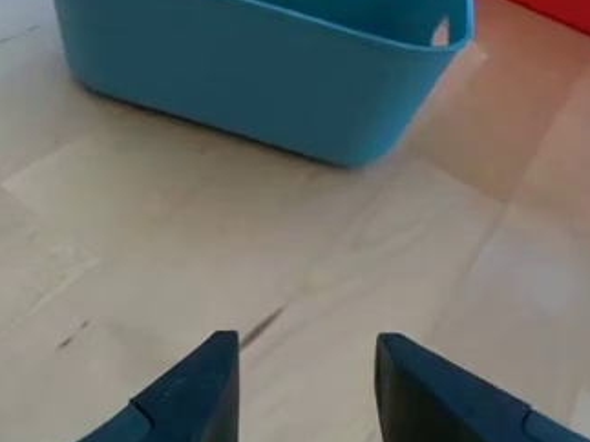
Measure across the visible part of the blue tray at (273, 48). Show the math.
Actual span: about 13.7 cm
Edge pixels: (60, 25), (450, 61)
Span in pixels = sqrt((450 - 60)^2 + (61 - 25)^2) = 392 px
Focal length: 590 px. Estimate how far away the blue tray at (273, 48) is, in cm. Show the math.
Distance from the camera = focal length * actual span / span in pixels = 590 * 13.7 / 392 = 20.6 cm
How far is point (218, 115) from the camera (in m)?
0.226
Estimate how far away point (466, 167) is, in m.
0.254
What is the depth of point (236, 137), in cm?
23.6
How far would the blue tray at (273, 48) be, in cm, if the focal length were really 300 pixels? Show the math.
Distance from the camera = focal length * actual span / span in pixels = 300 * 13.7 / 392 = 10.5 cm
